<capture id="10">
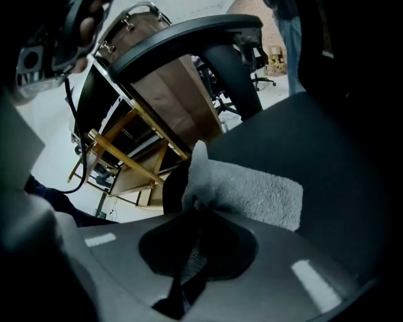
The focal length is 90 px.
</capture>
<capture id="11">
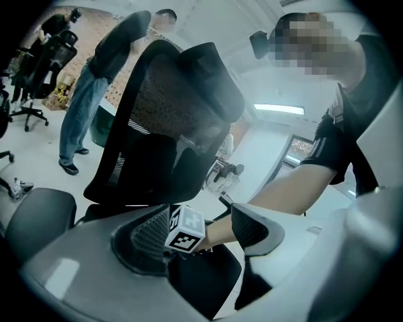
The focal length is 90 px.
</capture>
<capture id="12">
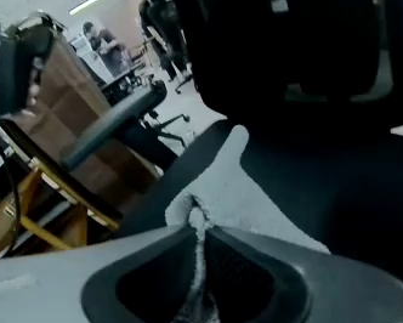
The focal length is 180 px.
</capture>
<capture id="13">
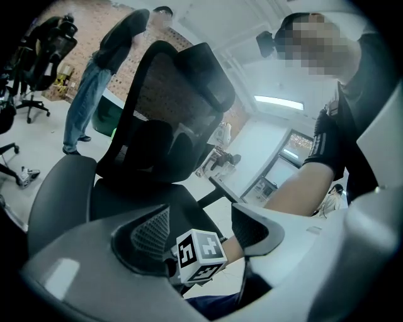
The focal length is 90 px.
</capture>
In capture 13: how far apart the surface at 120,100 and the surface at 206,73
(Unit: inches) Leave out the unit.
85.1
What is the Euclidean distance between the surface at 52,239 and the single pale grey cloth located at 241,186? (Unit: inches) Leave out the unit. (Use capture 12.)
20.5
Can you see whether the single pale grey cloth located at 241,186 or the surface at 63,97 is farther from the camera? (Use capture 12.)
surface at 63,97
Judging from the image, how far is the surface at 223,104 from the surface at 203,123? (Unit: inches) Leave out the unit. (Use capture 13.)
5.7
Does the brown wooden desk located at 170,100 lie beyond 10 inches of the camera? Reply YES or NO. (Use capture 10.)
YES
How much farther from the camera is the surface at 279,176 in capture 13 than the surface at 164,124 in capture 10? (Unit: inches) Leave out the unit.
66.9
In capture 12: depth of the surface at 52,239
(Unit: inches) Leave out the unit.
15.3
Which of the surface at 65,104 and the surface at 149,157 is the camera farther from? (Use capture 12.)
surface at 65,104
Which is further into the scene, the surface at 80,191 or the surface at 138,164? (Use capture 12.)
surface at 138,164
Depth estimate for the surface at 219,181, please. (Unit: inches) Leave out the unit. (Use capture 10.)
4.9
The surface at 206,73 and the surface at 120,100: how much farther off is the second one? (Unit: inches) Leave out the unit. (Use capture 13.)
42.0
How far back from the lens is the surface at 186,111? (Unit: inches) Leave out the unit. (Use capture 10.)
17.6
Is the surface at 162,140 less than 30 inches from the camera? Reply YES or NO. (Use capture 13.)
YES
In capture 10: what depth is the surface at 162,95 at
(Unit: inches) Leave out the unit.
14.4
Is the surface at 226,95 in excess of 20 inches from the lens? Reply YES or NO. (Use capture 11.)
NO
